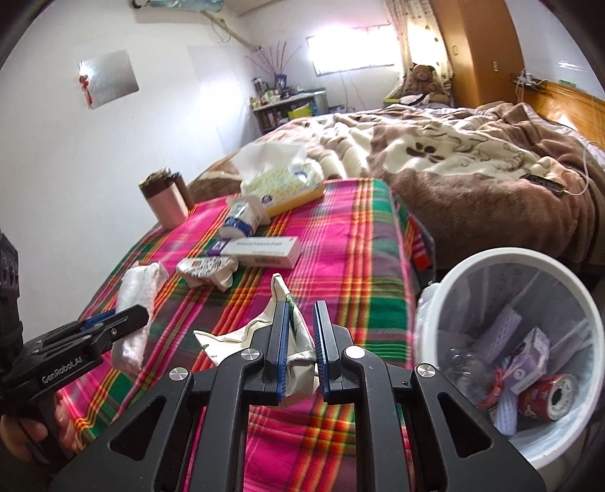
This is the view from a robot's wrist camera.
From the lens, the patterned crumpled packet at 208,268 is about 27.9 cm away.
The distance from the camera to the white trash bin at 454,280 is 18.9 cm.
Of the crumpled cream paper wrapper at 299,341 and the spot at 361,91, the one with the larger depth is the spot at 361,91.
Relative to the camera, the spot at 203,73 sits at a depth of 145.2 cm.
